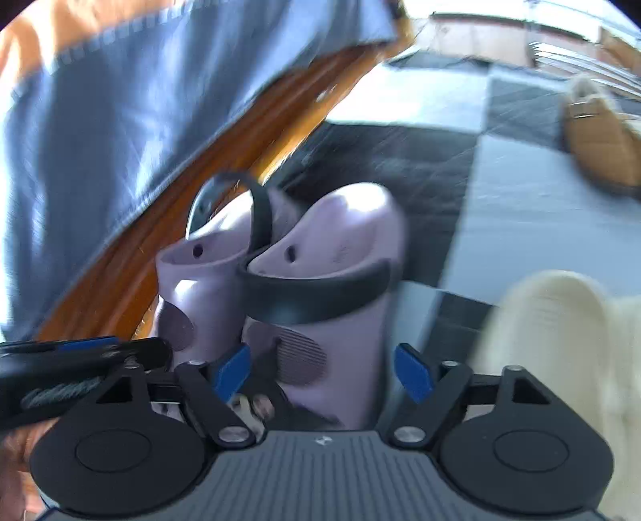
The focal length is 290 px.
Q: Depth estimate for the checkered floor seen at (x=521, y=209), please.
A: 0.265 m
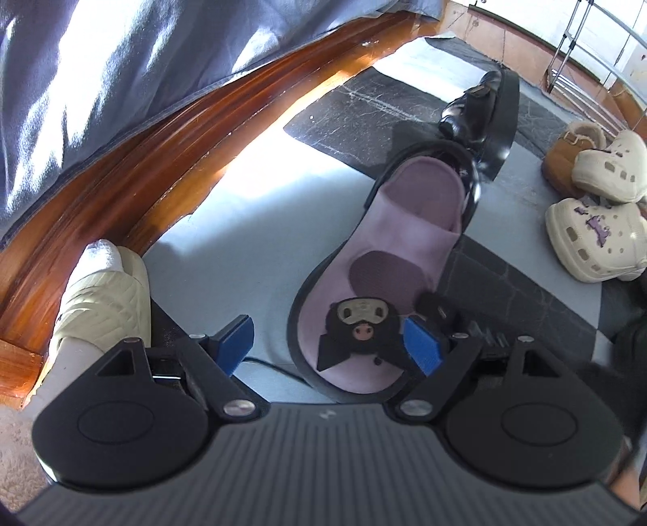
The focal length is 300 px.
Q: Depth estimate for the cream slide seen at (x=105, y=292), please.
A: 0.206 m
